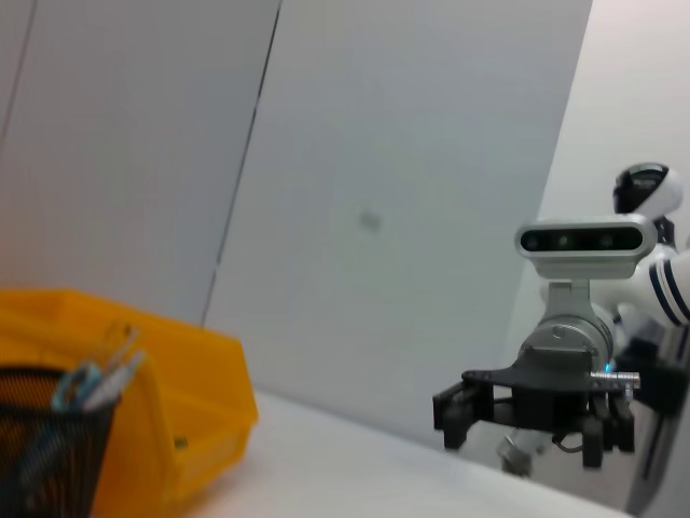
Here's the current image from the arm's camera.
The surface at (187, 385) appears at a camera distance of 564 mm.
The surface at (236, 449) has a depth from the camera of 536 mm.
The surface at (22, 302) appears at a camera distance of 556 mm.
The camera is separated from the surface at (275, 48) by 914 mm.
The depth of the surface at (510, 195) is 817 mm.
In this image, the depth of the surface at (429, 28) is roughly 851 mm.
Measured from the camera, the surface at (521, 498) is 708 mm away.
